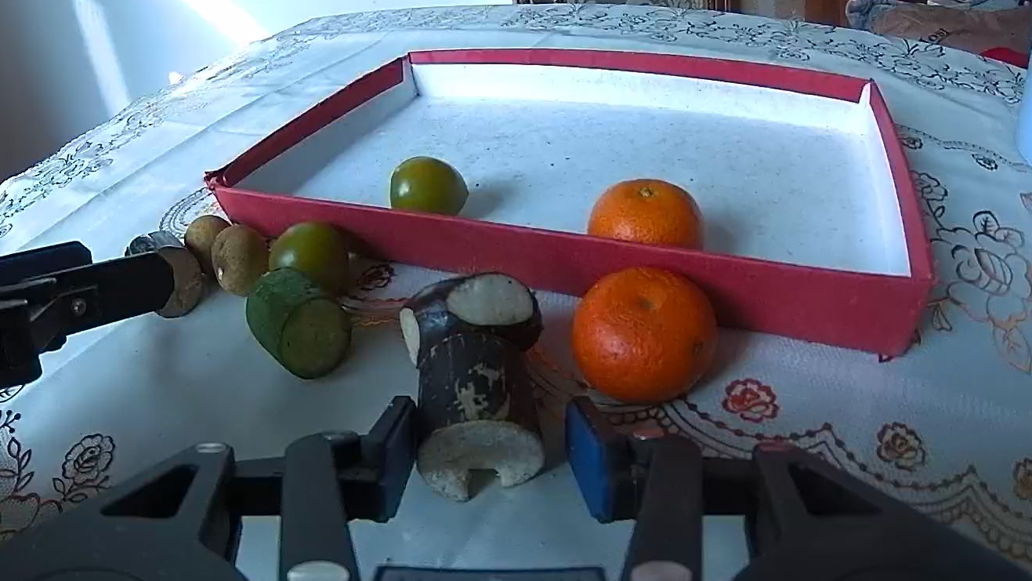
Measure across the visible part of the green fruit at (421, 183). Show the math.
Physical span ≈ 3.4 cm
Opposite edges: (391, 180), (467, 189)
Span in pixels = √((467 - 391)² + (189 - 180)²) = 77 px
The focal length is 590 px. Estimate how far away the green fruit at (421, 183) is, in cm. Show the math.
Distance = focal length × physical span / span in pixels = 590 × 3.4 / 77 = 26.1 cm
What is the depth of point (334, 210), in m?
0.239
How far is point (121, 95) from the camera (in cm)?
92.8
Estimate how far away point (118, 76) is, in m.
0.906
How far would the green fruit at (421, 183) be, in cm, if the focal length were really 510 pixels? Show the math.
Distance = focal length × physical span / span in pixels = 510 × 3.4 / 77 = 22.5 cm
